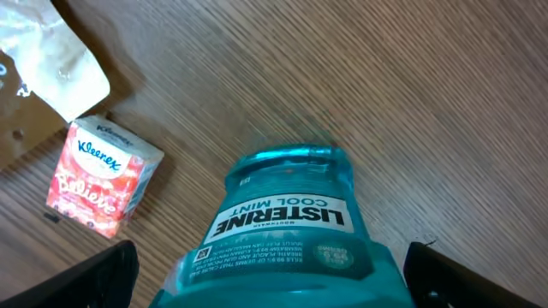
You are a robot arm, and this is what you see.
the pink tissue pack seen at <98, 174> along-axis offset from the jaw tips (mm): 83
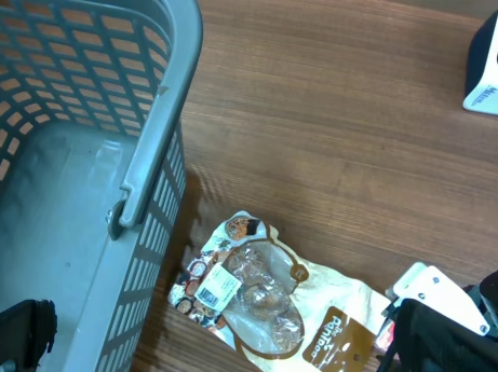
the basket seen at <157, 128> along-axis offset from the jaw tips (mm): 118
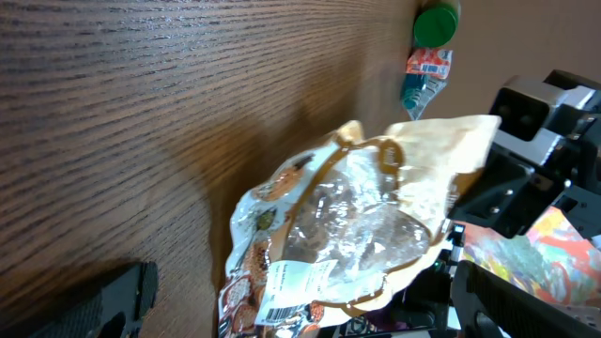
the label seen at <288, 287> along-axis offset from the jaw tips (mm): 41
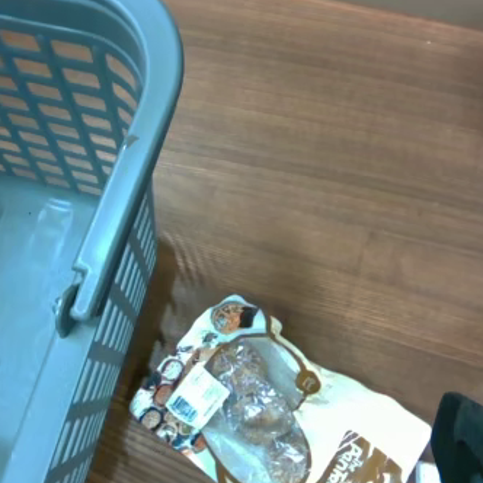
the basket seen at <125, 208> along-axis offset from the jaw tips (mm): 114
